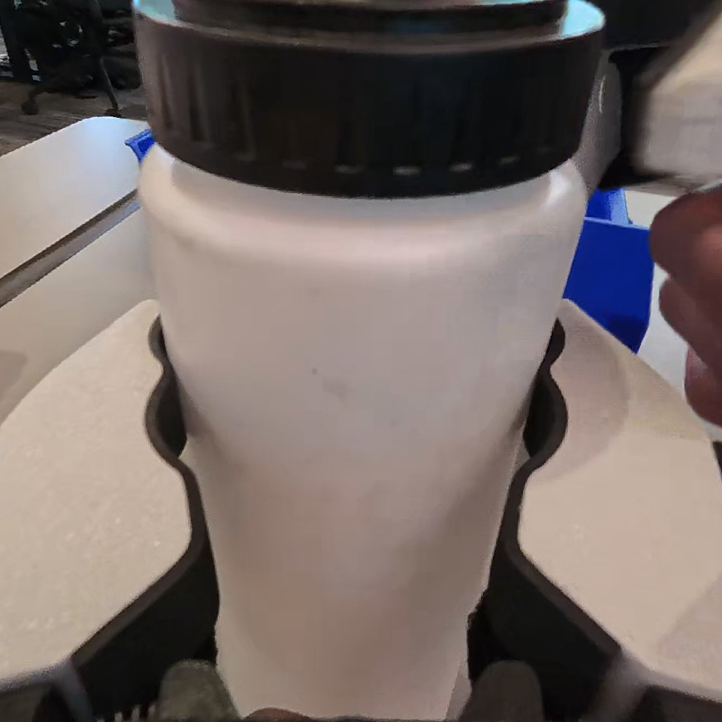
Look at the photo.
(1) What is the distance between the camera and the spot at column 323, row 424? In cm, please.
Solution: 8.9 centimetres or so.
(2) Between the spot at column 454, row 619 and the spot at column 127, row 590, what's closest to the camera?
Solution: The spot at column 127, row 590 is nearer.
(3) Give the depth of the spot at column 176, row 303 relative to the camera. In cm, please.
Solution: About 9.0 centimetres from the camera.
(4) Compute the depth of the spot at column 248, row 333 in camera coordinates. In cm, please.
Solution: Estimated at 8.3 centimetres.
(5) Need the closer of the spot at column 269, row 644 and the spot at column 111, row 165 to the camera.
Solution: Going with the spot at column 269, row 644.
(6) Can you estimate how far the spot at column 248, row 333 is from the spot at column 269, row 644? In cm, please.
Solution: About 7.8 centimetres, straight-line.
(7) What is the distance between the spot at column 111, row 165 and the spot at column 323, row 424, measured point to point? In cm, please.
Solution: Just about 56.7 centimetres.
